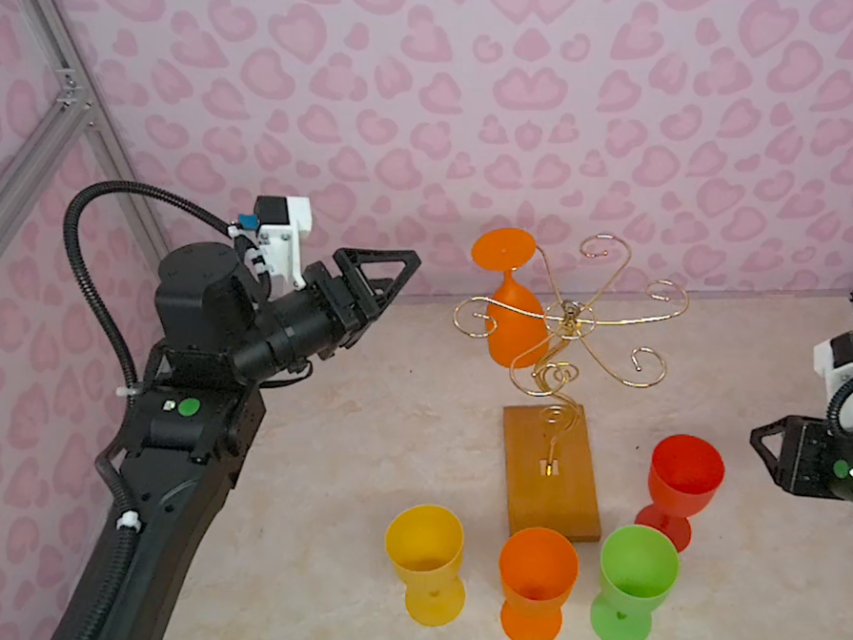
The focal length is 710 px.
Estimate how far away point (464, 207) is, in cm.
112.4
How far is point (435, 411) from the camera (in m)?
1.08
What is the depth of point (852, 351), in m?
0.61
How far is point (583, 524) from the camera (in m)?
0.95
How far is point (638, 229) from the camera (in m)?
1.16
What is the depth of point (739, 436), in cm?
71.1
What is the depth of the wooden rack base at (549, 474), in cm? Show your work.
Opposite edges: (506, 476), (592, 472)
True size ~ 12.2 cm
Apparent size = sqrt((592 - 506)**2 + (476 - 472)**2) = 86 px
Depth = focal length * true size / apparent size = 710 * 12.2 / 86 = 100.7 cm
